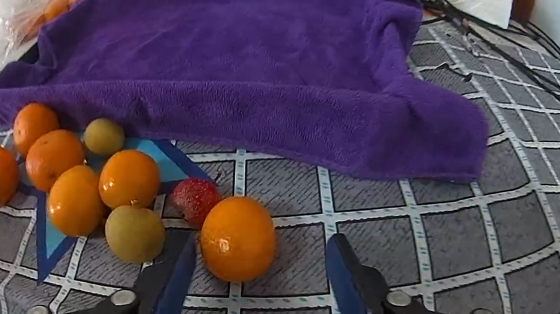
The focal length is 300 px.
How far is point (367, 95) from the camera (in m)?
0.133
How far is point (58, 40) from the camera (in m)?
0.248
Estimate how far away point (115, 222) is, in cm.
11.9
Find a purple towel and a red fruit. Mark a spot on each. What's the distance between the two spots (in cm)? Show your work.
Purple towel: pixel (288, 64), depth ≈ 20.2 cm
Red fruit: pixel (193, 197), depth ≈ 13.3 cm
Gap in the image plane ≈ 9.7 cm
Depth gap = 20.2 − 13.3 = 6.9 cm
Distance = √(gap in the image plane² + depth gap²) = √(9.7² + 6.9²) = 11.9 cm
